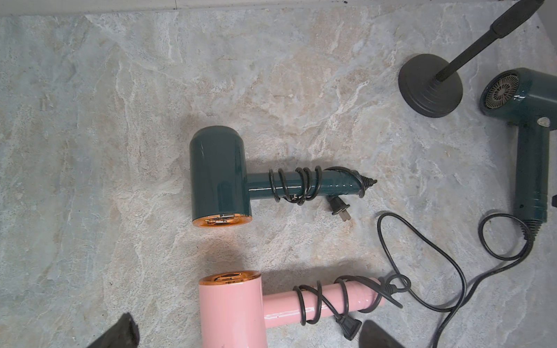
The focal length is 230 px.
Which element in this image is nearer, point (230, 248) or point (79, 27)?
point (230, 248)

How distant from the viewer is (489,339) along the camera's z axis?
0.361 meters

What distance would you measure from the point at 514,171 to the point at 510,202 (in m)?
0.056

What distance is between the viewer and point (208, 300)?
0.227 m

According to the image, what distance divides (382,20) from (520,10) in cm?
19.5

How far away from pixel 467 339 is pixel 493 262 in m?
0.121

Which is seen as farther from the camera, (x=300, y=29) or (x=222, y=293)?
(x=300, y=29)

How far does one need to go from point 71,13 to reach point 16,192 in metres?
0.272

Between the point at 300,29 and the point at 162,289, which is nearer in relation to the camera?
the point at 162,289

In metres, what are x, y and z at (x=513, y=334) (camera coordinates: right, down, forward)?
(0.341, 0.222, 0.372)

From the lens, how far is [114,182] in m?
0.291

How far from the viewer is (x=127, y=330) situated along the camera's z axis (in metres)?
0.075

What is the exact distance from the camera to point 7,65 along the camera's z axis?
0.300 metres

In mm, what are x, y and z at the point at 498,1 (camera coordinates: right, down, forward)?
(449, -330, 586)

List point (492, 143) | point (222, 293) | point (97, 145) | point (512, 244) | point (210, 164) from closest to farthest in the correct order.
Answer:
point (222, 293), point (210, 164), point (97, 145), point (512, 244), point (492, 143)

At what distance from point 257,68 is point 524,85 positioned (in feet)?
1.360

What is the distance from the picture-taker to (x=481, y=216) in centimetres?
41.9

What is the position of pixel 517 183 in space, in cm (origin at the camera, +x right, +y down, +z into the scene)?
(39.6, 1.8, 45.1)

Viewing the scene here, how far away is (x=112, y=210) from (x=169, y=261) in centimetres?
9.9

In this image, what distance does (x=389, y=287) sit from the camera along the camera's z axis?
319mm

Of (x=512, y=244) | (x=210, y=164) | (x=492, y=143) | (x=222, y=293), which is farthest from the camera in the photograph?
(x=492, y=143)

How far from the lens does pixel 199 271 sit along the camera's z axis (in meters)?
0.286

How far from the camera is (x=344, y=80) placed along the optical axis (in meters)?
0.432
